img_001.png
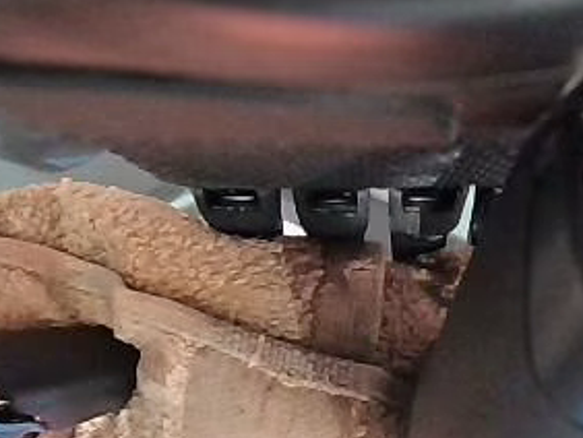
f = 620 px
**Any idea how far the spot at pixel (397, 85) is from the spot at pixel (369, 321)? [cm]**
5.7

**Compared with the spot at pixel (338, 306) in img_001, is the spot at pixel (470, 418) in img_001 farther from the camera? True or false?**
false

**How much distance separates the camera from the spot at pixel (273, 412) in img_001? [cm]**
11.2

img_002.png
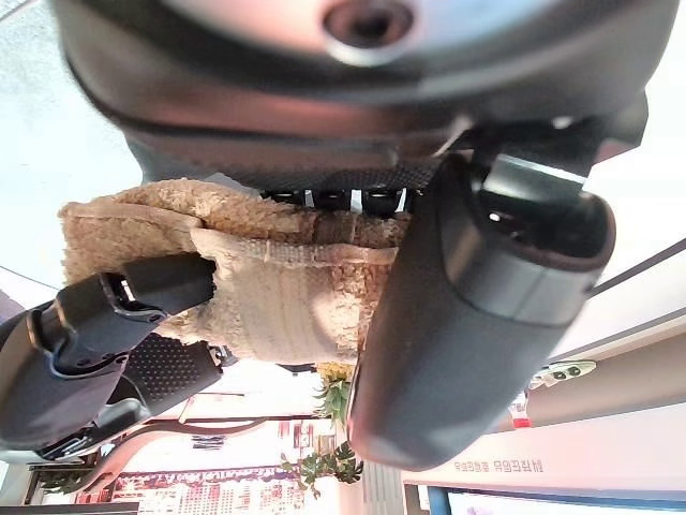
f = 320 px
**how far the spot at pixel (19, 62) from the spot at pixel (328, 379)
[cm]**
80.8

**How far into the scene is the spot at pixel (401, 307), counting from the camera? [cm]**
6.9

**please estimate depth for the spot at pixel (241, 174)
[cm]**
7.3

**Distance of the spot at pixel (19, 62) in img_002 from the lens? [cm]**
56.1

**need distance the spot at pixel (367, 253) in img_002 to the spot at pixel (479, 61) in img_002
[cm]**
6.3

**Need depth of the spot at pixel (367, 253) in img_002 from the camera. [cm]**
10.1

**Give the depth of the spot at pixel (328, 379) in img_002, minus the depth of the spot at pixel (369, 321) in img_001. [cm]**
53.3

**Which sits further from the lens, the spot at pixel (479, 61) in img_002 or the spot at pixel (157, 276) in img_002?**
spot at pixel (157, 276) in img_002

